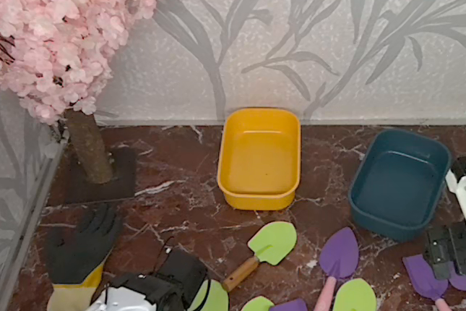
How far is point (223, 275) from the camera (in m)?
0.986
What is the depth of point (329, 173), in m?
1.147
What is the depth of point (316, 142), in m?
1.203
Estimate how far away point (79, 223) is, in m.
1.056
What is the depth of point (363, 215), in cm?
99.3
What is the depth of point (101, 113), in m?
1.249
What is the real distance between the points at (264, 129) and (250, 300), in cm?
39.8
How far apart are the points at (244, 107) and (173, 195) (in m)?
0.275
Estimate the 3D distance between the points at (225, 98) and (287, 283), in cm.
46.8
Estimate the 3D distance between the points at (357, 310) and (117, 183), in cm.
56.3
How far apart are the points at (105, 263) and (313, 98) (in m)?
0.573
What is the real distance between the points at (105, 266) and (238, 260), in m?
0.246
